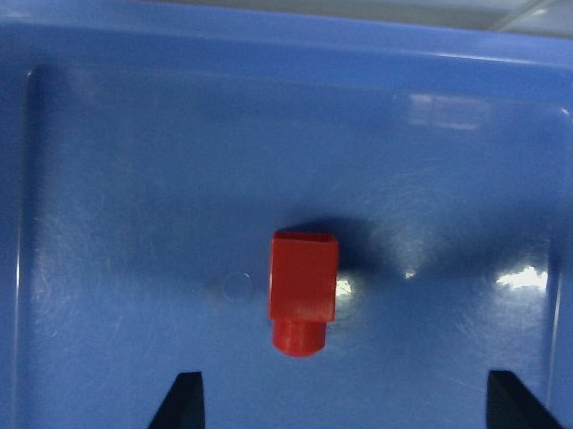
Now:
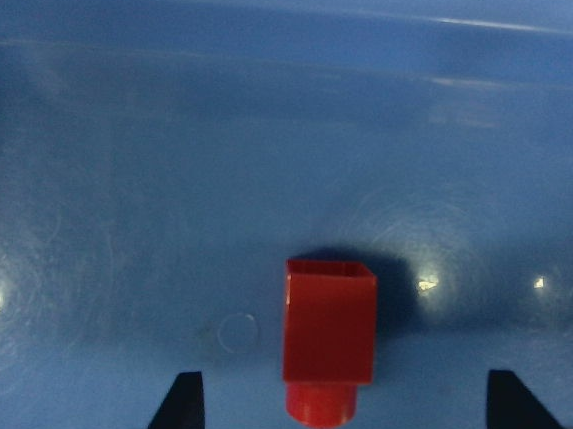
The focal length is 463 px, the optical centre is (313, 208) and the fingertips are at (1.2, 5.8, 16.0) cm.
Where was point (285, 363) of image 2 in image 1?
[271, 308]
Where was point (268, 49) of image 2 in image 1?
[267, 70]
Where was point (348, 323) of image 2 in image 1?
[317, 275]
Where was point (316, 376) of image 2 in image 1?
[293, 316]
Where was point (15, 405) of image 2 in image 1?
[68, 338]
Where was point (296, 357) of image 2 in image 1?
[278, 299]
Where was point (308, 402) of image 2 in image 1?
[288, 336]
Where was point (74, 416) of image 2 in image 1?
[112, 347]
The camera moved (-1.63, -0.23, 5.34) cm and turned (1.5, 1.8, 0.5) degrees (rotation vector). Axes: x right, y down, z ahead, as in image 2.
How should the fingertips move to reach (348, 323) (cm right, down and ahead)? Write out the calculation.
In image 1: (317, 275)
Lens distortion: small
Without the rotation = (317, 275) rotated by (-1.5, -1.8, -0.5) degrees = (303, 287)
Shift in x = 303 - 348 = -45 px
Pixels from centre = 303 - 313 = -10 px
Depth = (focal length × move right - pixels from centre × move ahead) / shift = (463 × (-1.63) - (-10) × 5.34) / (-45) = (-754.69 - (-53.4)) / (-45) = -701.29 / (-45) = 15.6 cm
Right of the camera = (x - centre x) × depth / focal length = (348 - 313) × 15.6 / 463 = 1.2 cm
Down from the camera = (y - centre y) × depth / focal length = (323 - 208) × 15.6 / 463 = 3.9 cm
Offset = (right, down, depth) - fingertips = (1.2, 3.9, 15.6) - (1.2, 5.8, 16.0) = (0.0, -1.9, -0.4) cm
Between the fingers? no
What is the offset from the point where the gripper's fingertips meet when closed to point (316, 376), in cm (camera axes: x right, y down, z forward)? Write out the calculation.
In image 1: (293, 316)
Lens distortion: small
Without the rotation = (293, 316) rotated by (-1.5, -1.8, -0.5) degrees = (279, 329)
Shift in y = 329 - 376 = -47 px
Pixels from centre = 329 - 208 = 121 px
Depth = (focal length × move down - pixels from centre × move ahead) / shift = (463 × (-0.23) - 121 × 5.34) / (-47) = (-106.49 - 646.14) / (-47) = -752.63 / (-47) = 16.0 cm
Right of the camera = (x - centre x) × depth / focal length = (316 - 313) × 16.0 / 463 = 0.1 cm
Down from the camera = (y - centre y) × depth / focal length = (376 - 208) × 16.0 / 463 = 5.8 cm
Offset = (right, down, depth) - fingertips = (0.1, 5.8, 16.0) - (1.2, 5.8, 16.0) = (-1.1, 0.0, 0.0) cm
Between the fingers? yes
